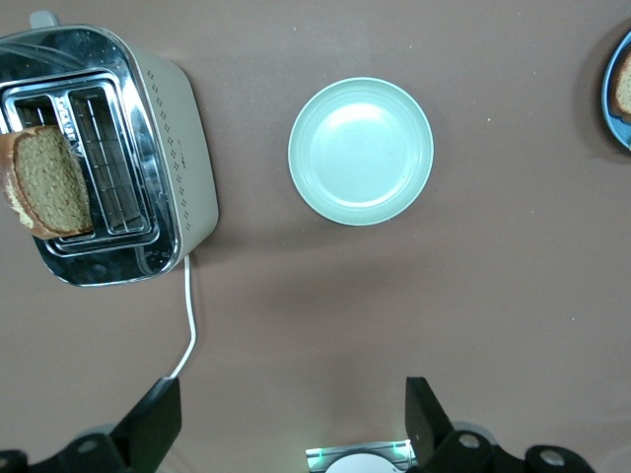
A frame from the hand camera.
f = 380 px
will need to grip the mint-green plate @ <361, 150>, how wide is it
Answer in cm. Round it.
20

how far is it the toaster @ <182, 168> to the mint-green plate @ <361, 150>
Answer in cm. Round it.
24

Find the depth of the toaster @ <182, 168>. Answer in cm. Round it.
42

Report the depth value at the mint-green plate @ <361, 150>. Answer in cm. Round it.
54

